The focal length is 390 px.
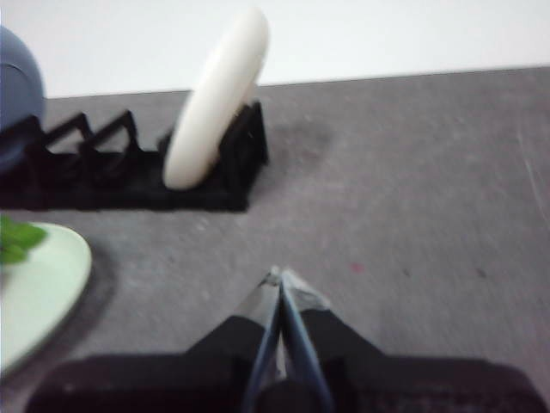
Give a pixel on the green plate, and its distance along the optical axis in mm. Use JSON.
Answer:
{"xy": [38, 287], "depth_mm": 332}

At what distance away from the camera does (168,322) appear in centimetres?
28.3

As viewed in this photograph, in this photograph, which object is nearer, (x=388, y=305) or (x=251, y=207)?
(x=388, y=305)

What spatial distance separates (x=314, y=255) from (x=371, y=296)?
0.063 m

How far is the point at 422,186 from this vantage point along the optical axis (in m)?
0.393

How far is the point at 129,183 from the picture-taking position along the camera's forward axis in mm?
456

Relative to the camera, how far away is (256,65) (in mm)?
351

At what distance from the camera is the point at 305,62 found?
28.45 inches

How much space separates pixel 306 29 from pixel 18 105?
0.466 meters

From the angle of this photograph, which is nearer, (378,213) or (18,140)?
(378,213)

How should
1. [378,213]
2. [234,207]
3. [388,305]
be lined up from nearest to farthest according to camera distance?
[388,305], [378,213], [234,207]

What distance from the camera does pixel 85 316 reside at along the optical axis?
29.8cm

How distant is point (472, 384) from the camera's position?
0.054 metres

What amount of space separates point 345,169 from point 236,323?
1.206ft

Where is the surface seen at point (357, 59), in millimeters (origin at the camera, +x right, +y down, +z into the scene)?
(138, -264, 705)

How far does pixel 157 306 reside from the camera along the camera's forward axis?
0.297 meters

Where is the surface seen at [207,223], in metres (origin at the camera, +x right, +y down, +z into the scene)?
(-0.074, 0.018, 0.383)

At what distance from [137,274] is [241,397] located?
0.292 m
